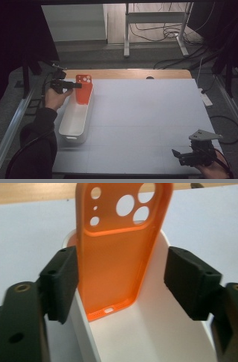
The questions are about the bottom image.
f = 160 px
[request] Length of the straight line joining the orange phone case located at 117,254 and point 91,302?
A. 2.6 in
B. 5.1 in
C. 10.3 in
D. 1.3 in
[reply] A
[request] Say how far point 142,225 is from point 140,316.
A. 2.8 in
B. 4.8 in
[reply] B
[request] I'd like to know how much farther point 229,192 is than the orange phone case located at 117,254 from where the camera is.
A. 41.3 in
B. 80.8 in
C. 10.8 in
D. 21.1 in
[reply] C
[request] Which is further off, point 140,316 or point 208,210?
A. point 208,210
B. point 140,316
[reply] A
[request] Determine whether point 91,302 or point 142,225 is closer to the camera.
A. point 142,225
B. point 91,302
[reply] A
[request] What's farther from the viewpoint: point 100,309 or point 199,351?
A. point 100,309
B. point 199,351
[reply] A
